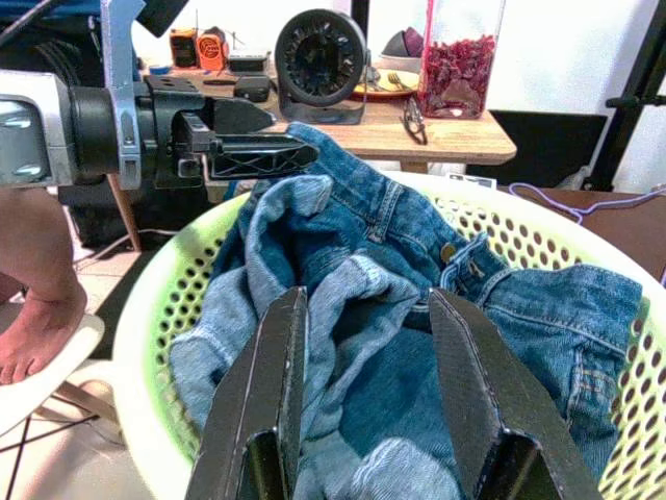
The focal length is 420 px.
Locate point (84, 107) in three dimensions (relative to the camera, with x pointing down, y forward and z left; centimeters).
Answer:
(-6.6, 20.7, 12.1)

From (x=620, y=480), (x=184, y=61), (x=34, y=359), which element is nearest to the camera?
(x=620, y=480)

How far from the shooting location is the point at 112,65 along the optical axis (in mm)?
208

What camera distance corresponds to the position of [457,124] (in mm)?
777

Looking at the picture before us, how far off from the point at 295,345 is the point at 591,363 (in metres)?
0.213

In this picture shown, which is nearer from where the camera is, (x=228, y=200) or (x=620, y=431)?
(x=620, y=431)

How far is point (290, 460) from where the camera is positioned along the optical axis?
7.3 centimetres

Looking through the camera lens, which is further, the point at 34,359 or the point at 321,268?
the point at 34,359

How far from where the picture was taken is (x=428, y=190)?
1.277ft

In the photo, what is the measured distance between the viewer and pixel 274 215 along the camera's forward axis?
0.818ft

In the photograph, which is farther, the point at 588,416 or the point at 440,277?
the point at 440,277

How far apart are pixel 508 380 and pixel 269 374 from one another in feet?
0.139

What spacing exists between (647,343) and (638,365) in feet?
0.046

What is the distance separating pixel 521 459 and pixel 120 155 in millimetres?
218

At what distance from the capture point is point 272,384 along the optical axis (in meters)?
0.072

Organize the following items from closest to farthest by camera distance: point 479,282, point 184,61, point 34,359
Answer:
point 479,282
point 34,359
point 184,61

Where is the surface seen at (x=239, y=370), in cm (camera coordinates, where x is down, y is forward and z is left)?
(2.4, 7.7, 1.7)

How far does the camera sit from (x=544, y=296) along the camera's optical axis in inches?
10.48

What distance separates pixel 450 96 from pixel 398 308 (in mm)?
642

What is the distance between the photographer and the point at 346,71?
2.386ft

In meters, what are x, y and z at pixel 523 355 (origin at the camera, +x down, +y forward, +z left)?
(0.071, 0.256, -0.119)

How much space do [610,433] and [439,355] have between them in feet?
0.598

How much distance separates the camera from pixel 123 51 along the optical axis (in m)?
0.206
